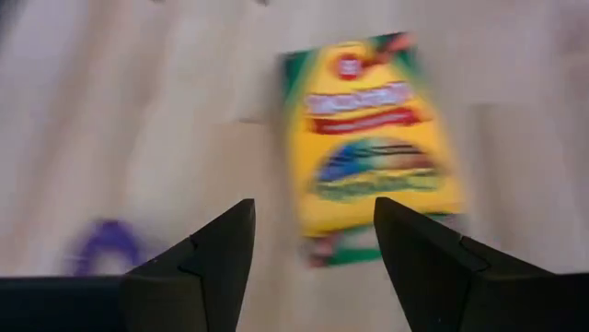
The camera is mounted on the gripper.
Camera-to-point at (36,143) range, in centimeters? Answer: around 18.0 centimeters
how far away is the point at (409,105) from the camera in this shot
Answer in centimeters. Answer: around 14.4 centimeters
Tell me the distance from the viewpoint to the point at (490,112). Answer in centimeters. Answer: around 14.9 centimeters
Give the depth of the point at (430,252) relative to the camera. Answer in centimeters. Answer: around 7.3 centimeters
